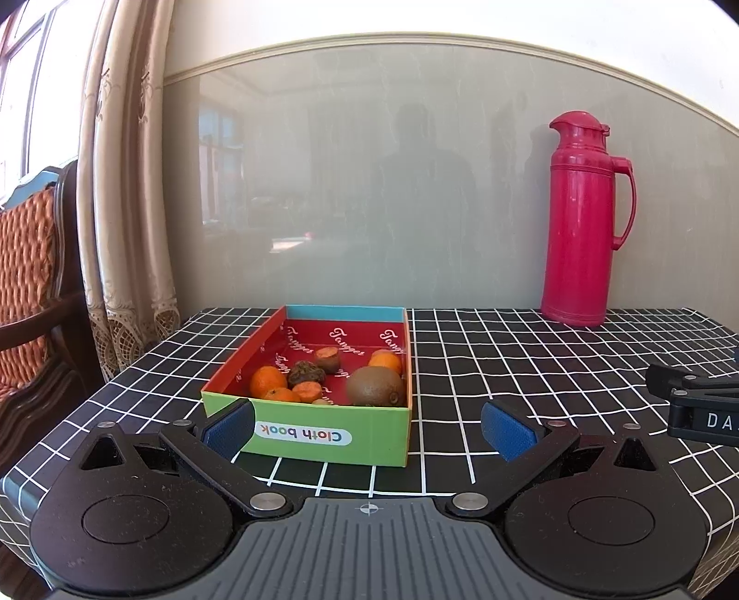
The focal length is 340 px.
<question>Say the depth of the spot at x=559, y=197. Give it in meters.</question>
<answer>~0.504 m</answer>
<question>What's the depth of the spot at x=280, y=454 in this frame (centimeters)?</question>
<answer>~25.8 cm</answer>
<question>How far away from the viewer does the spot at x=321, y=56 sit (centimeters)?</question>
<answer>~52.5 cm</answer>
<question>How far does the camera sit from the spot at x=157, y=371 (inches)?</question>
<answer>~15.4 in</answer>
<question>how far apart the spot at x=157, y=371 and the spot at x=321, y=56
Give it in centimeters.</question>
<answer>~62.6 cm</answer>
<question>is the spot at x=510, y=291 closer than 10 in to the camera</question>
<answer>No</answer>
